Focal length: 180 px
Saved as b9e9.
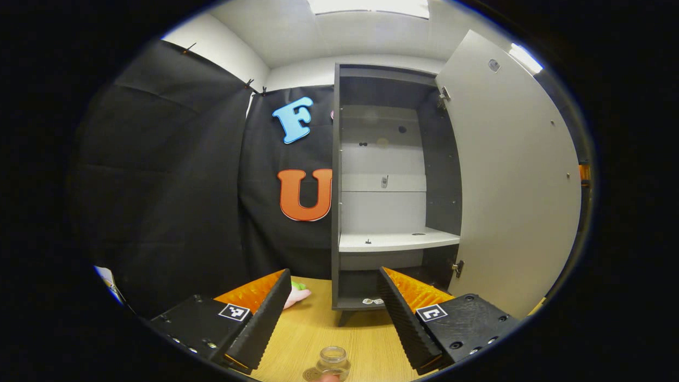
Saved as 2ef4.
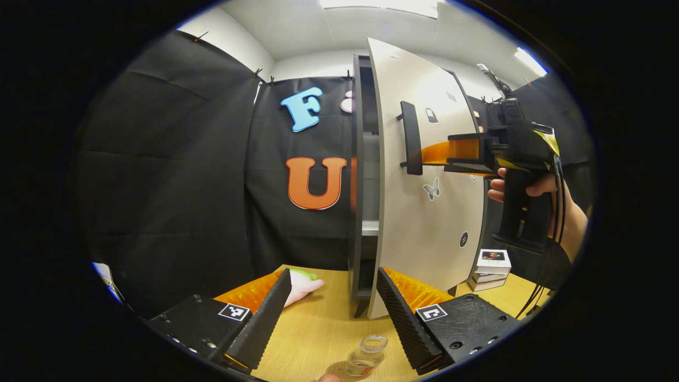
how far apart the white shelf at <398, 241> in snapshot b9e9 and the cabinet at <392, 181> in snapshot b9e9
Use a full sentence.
The cabinet at <392, 181> in snapshot b9e9 lies at a distance from the white shelf at <398, 241> in snapshot b9e9 of about 0.30 m.
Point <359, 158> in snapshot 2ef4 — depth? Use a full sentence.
The depth of point <359, 158> in snapshot 2ef4 is 0.36 m.
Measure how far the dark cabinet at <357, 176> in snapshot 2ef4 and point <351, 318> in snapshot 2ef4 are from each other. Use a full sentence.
The 3D distance between the dark cabinet at <357, 176> in snapshot 2ef4 and point <351, 318> in snapshot 2ef4 comes to 0.47 m.
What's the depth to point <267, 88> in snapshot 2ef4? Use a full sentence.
Point <267, 88> in snapshot 2ef4 lies at roughly 0.85 m from the camera.
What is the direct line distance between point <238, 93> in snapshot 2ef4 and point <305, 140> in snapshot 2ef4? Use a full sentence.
The segment joining point <238, 93> in snapshot 2ef4 and point <305, 140> in snapshot 2ef4 has a length of 0.50 m.
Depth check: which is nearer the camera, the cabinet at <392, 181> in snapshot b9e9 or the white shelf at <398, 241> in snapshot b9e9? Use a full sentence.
The cabinet at <392, 181> in snapshot b9e9 and the white shelf at <398, 241> in snapshot b9e9 differ in depth, and the closer of them is the white shelf.
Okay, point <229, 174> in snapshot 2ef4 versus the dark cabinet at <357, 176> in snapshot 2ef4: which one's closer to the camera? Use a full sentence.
Comparing how far point <229, 174> in snapshot 2ef4 and the dark cabinet at <357, 176> in snapshot 2ef4 are from the camera, the nearer is the dark cabinet at <357, 176> in snapshot 2ef4.
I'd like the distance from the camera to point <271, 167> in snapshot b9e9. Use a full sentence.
Point <271, 167> in snapshot b9e9 lies at roughly 0.85 m from the camera.
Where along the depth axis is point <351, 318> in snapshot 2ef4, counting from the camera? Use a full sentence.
The depth of point <351, 318> in snapshot 2ef4 is 0.39 m.
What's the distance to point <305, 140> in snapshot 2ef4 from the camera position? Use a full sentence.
The camera sees point <305, 140> in snapshot 2ef4 at a depth of 0.85 m.
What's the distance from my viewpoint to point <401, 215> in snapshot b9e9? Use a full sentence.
The estimated depth of point <401, 215> in snapshot b9e9 from the camera is 0.63 m.
